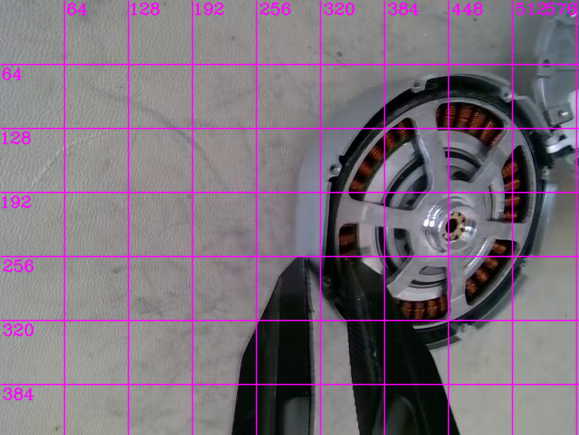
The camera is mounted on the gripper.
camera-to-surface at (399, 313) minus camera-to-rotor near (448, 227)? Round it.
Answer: -4 centimeters
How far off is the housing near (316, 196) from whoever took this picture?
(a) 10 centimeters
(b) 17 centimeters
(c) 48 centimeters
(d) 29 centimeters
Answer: a
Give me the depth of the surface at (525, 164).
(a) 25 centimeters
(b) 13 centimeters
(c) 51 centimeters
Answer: b
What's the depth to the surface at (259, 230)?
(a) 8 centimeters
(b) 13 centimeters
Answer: b
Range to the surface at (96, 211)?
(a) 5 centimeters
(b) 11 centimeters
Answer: b
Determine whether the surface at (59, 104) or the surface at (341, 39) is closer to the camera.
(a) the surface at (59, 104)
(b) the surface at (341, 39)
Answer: a
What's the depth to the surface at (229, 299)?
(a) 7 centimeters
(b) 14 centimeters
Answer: b
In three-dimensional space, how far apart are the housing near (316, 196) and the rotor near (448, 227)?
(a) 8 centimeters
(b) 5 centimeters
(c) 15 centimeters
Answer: b
